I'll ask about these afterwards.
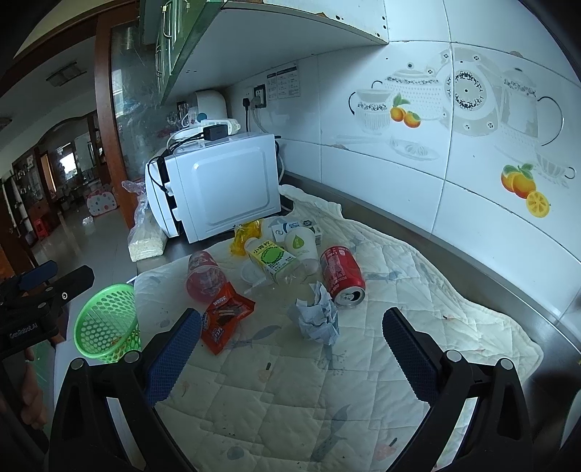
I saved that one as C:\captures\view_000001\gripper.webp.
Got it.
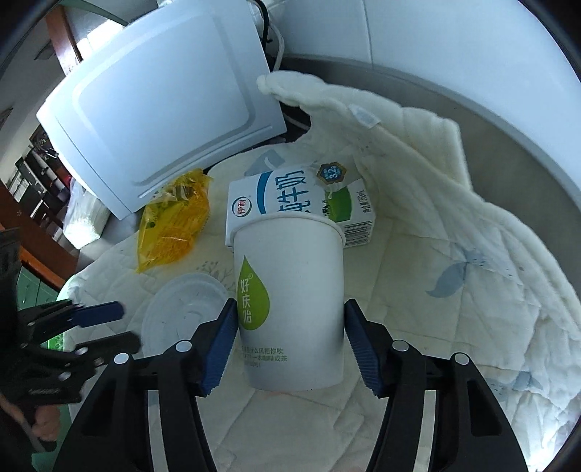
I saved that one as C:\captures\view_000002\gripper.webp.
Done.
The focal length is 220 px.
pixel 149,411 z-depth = 5.2 inches.
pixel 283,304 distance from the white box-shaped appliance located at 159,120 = 10.7 inches.
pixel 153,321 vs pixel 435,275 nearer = Pixel 435,275.
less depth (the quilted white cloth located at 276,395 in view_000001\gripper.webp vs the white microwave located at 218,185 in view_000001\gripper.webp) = The quilted white cloth.
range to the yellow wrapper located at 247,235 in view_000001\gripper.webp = 19.9 inches.
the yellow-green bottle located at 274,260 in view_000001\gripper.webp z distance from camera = 15.8 inches.
